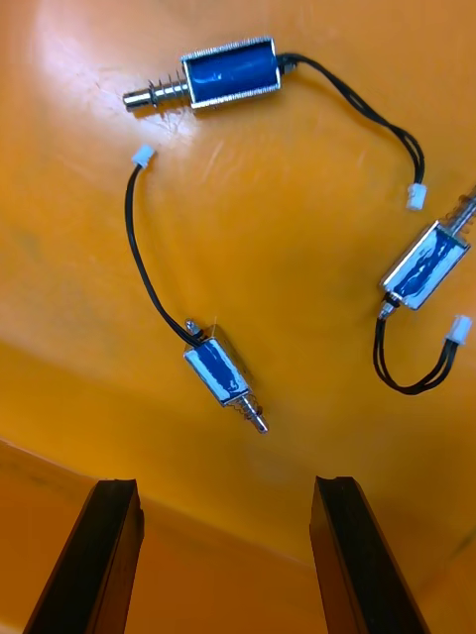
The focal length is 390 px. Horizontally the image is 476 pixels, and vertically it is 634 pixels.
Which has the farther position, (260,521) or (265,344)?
(260,521)

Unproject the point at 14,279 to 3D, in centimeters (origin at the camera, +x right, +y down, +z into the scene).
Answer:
(-8.9, -1.1, 16.0)

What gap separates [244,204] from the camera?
149mm

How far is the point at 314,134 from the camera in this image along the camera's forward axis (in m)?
0.141

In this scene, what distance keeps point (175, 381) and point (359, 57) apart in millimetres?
143

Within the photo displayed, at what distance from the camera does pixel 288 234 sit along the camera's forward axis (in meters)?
0.152

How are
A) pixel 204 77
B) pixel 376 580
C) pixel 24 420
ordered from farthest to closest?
1. pixel 24 420
2. pixel 204 77
3. pixel 376 580

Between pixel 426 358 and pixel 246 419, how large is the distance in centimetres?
8.3

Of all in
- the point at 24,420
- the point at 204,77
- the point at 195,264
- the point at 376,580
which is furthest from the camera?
the point at 24,420

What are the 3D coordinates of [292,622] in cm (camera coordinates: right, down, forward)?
(2.9, 14.4, 17.6)

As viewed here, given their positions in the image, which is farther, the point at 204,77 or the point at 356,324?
the point at 356,324

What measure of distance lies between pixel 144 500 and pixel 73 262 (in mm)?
122

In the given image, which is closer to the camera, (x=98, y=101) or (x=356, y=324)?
(x=98, y=101)

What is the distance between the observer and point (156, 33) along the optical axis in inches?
5.19

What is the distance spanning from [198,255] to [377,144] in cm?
7.8

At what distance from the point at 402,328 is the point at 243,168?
92mm

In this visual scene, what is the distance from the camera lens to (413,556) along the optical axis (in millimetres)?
200

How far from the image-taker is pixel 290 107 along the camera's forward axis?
0.138m

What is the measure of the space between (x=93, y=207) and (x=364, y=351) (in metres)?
0.125

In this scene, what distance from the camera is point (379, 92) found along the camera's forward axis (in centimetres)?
13.6

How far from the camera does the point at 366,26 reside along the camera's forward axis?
0.130 metres

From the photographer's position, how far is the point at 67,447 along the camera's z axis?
18.5cm

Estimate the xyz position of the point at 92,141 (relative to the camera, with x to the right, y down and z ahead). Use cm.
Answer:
(-5.0, -6.1, 14.3)
